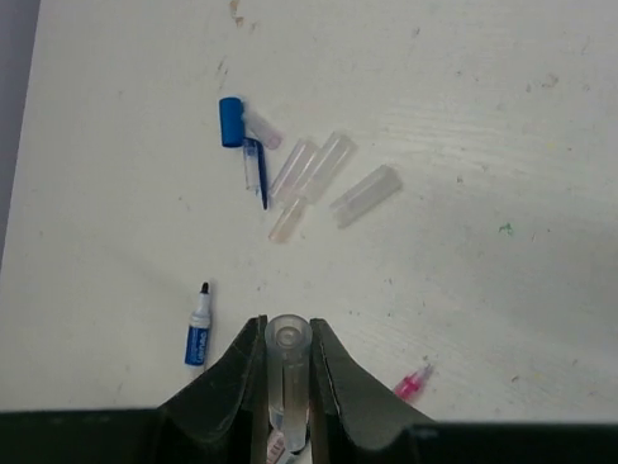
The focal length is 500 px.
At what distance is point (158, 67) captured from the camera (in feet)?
1.296

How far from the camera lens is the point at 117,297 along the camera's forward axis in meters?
0.420

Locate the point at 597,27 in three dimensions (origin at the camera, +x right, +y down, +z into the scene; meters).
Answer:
(0.123, -0.087, 0.217)

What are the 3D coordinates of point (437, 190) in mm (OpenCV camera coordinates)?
(65, -21, 256)

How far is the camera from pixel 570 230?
0.220 m

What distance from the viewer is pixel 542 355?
224mm

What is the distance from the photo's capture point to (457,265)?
24.8 cm

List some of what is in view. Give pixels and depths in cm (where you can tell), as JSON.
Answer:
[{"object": "blue cap", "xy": [231, 122], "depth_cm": 32.8}, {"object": "uncapped blue pen", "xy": [198, 330], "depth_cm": 34.2}, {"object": "tube-shaped clear cap", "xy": [286, 341]}]

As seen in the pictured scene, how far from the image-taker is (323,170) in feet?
0.977

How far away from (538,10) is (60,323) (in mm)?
468

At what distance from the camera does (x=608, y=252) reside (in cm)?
21.1

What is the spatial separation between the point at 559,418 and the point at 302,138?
0.661ft

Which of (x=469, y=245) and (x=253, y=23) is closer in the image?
(x=469, y=245)

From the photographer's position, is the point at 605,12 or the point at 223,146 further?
the point at 223,146

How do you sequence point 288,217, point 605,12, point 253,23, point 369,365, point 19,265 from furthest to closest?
1. point 19,265
2. point 253,23
3. point 288,217
4. point 369,365
5. point 605,12

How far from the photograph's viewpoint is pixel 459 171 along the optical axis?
9.83 inches

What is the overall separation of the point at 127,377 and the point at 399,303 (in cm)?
26.1

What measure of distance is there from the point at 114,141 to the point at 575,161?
1.169 feet
